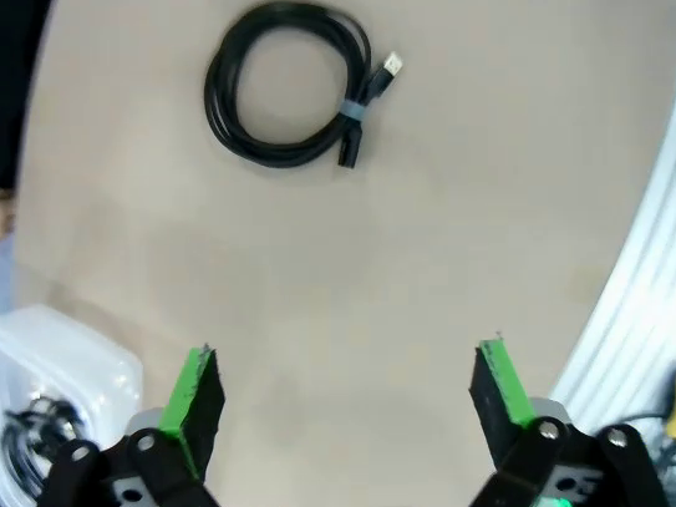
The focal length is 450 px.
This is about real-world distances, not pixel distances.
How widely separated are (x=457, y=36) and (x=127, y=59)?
0.29m

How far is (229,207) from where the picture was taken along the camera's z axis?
380 mm

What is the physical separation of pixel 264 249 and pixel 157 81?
7.20 inches

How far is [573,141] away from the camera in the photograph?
31.0 cm

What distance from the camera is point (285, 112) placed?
1.150 feet

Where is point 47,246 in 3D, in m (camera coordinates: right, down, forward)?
(-0.327, -0.012, 0.436)

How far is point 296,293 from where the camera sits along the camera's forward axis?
386 millimetres

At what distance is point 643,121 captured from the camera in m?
0.29

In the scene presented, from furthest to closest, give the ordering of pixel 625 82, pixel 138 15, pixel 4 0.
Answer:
pixel 4 0 > pixel 138 15 > pixel 625 82

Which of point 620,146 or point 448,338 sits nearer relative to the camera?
point 620,146

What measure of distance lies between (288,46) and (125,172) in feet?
0.63

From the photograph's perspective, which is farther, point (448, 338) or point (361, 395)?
point (361, 395)

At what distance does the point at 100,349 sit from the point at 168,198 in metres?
0.18

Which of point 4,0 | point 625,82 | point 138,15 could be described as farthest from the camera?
point 4,0

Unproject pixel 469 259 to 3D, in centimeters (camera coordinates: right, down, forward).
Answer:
(10.5, 0.4, 34.9)

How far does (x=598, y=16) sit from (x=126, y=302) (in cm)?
50.6

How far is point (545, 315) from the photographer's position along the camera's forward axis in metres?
0.35

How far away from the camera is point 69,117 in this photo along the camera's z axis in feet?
1.29

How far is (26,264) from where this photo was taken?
45.3 centimetres

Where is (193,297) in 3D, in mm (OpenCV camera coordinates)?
(-136, 40, 409)

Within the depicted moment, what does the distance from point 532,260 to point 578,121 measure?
11.8 centimetres

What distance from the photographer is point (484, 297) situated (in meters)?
0.35

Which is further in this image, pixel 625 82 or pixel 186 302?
pixel 186 302
